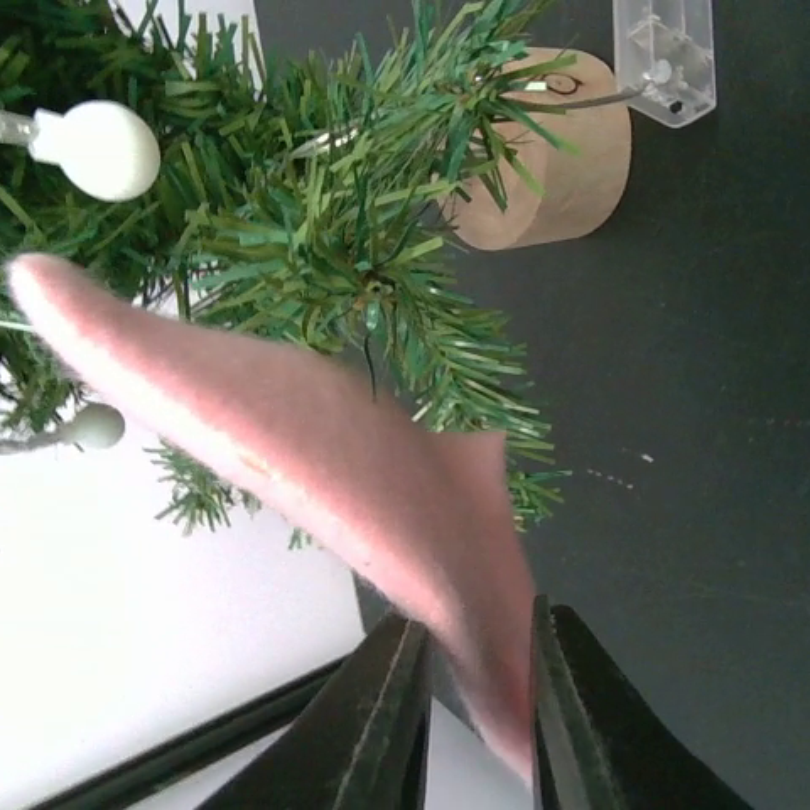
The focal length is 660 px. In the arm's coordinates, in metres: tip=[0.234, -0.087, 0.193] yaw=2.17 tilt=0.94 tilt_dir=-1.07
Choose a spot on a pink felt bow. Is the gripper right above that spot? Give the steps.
Pink felt bow: at (405, 502)
Where the gripper would land: (483, 638)
Gap right in the picture ≈ -0.010 m
Gap up in the picture ≈ 0.020 m
Picture right, in the arm's axes = (cos(yaw), sin(yaw)) = (cos(2.17), sin(2.17)) = (-0.564, 0.826)
Picture up, in the arm's axes = (-sin(yaw), cos(yaw)) = (-0.826, -0.564)
Move = gap right × picture right + gap up × picture up = -0.010 × (-0.564, 0.826) + 0.020 × (-0.826, -0.564) = (-0.011, -0.020) m
New position = tip + move = (0.234, -0.087) + (-0.011, -0.020) = (0.223, -0.107) m
Distance to move = √((-0.011)² + (-0.020)²) = 0.023 m
Lined up (within 0.02 m)? 0.023 ≥ 0.02, so no
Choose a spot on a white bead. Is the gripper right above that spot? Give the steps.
White bead: at (107, 151)
Where the gripper would land: (483, 638)
Gap right in the picture ≈ -0.066 m
Gap up in the picture ≈ 0.067 m
Picture right, in the arm's axes = (cos(yaw), sin(yaw)) = (cos(2.17), sin(2.17)) = (-0.564, 0.826)
Picture up, in the arm's axes = (-sin(yaw), cos(yaw)) = (-0.826, -0.564)
Move = gap right × picture right + gap up × picture up = -0.066 × (-0.564, 0.826) + 0.067 × (-0.826, -0.564) = (-0.018, -0.092) m
New position = tip + move = (0.234, -0.087) + (-0.018, -0.092) = (0.216, -0.179) m
Distance to move = √((-0.018)² + (-0.092)²) = 0.094 m
Lined up (within 0.02 m)? 0.094 ≥ 0.02, so no
